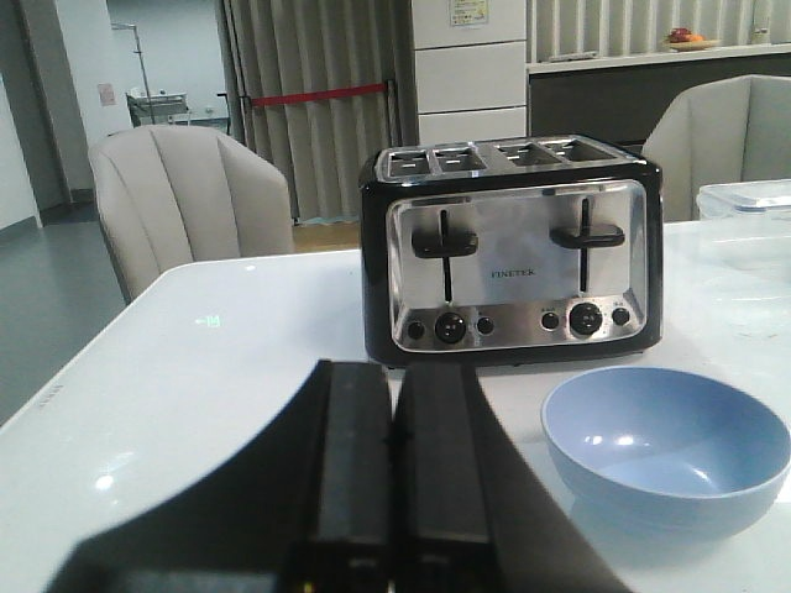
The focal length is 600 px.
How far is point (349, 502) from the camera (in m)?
0.078
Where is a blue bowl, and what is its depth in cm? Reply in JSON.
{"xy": [669, 450], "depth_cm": 40.0}
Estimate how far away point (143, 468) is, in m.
0.445
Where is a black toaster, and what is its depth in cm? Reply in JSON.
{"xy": [512, 252], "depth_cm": 50.7}
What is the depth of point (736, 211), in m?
0.716
